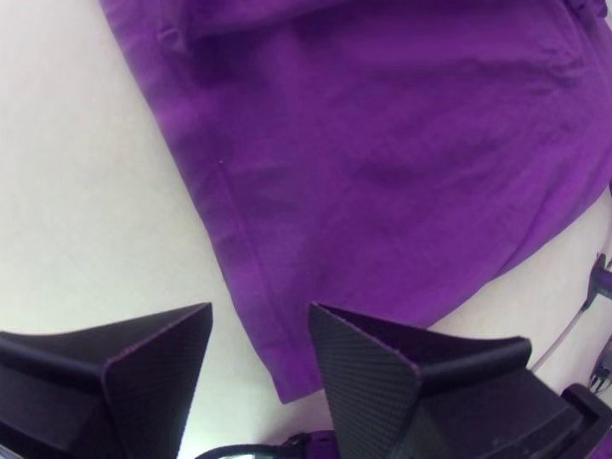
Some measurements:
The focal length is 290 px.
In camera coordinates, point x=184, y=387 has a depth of 3.0 in.
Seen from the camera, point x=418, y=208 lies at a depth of 5.3 in.
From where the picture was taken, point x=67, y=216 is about 4.1 in away.
